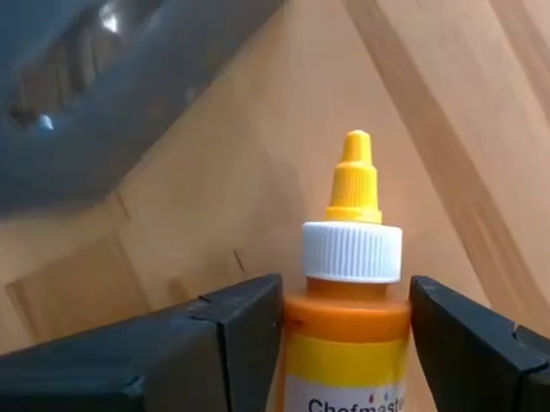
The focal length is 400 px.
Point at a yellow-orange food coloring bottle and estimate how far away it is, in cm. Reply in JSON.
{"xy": [345, 307], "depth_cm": 9.1}
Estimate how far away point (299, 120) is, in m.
0.117
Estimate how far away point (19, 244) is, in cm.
11.2
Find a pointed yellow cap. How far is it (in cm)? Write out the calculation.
Position in the image: (354, 173)
Edge pixels: (353, 220), (360, 131)
Size in the image = √((360 - 353)² + (220 - 131)²) = 89 px
True size ≈ 2.3 cm
Depth = focal length × true size / size in the image = 400 × 2.3 / 89 = 10.3 cm
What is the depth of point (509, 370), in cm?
6.1
